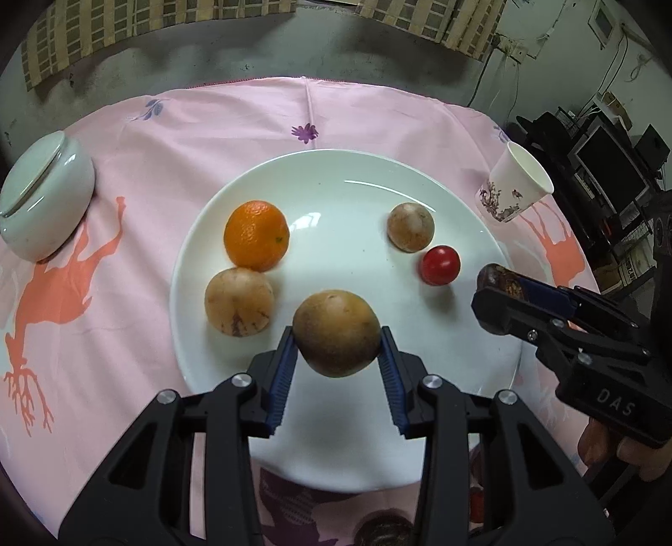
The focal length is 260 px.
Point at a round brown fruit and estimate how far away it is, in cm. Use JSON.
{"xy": [337, 329], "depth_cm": 10.4}
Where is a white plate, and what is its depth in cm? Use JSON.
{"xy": [337, 438], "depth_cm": 13.2}
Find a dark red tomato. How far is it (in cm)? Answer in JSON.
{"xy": [439, 266], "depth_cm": 18.3}
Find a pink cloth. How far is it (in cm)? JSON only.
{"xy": [229, 124], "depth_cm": 24.4}
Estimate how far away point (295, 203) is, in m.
0.205
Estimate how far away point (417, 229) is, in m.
0.190
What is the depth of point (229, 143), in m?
0.228
